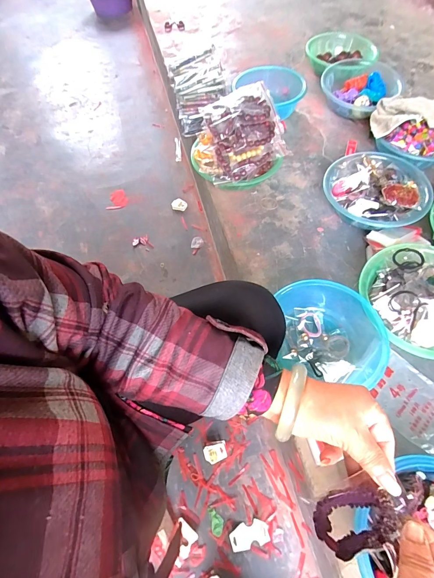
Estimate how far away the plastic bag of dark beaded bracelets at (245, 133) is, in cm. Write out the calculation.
Opposite edges: (192, 158), (280, 121)
Actual size ≈ 23.1 cm
Apparent size = √((280 − 192)² + (158 − 121)²) = 95 px
Focal length ≈ 310 px
Distance = focal length × actual size / apparent size = 310 × 23.1 / 95 = 75.4 cm
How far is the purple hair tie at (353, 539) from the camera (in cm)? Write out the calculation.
Opposite edges: (314, 526), (398, 526)
Actual size ≈ 7.3 cm
Apparent size = 398 − 314 = 84 px
Distance = focal length × actual size / apparent size = 310 × 7.3 / 84 = 26.9 cm
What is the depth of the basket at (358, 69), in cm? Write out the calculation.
Opposite edges: (321, 87), (402, 87)
Actual size ≈ 25.3 cm
Apparent size = 402 − 321 = 81 px
Distance = focal length × actual size / apparent size = 310 × 25.3 / 81 = 96.8 cm
